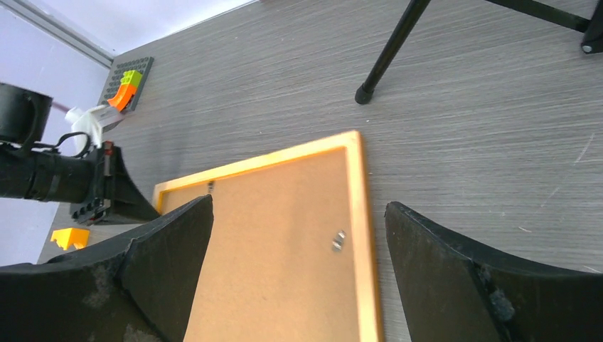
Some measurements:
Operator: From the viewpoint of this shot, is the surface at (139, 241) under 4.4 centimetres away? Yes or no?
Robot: No
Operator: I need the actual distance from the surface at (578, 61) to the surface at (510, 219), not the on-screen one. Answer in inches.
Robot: Roughly 6 inches
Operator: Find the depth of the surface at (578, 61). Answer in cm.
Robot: Roughly 27 centimetres
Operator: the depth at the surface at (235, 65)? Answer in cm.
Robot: Roughly 51 centimetres
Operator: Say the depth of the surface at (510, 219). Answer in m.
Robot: Roughly 0.26 metres
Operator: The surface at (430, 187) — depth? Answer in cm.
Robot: Roughly 30 centimetres
